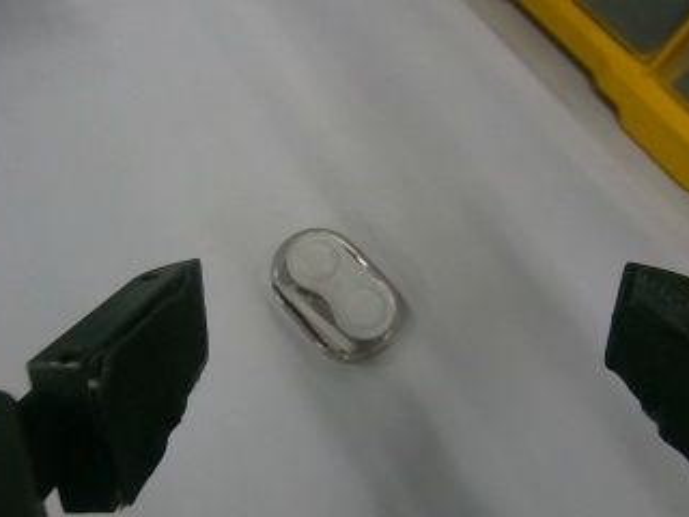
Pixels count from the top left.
* **straight-line distance the surface at [425, 33] to the surface at [390, 322]:** 18.4cm
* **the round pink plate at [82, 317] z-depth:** not in frame
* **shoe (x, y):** not in frame
